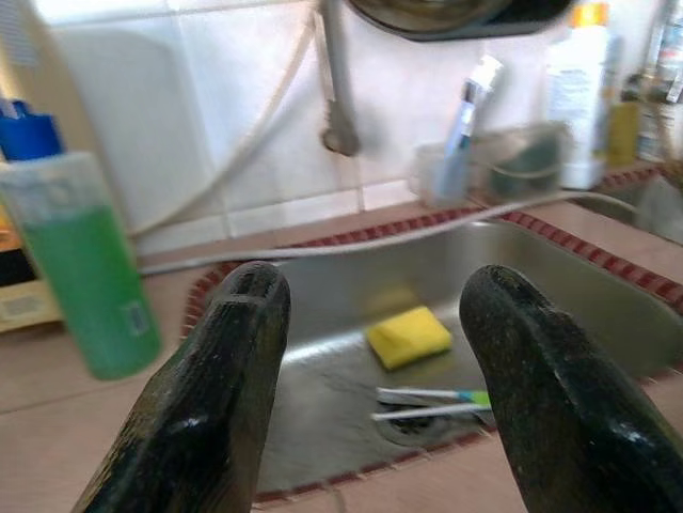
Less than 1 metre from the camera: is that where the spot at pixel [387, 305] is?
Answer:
yep
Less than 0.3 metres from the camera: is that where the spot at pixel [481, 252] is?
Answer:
nope
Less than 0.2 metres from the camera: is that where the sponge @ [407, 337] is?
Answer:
nope
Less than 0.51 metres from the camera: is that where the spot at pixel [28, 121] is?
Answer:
yep
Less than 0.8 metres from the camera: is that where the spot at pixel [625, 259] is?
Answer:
yep
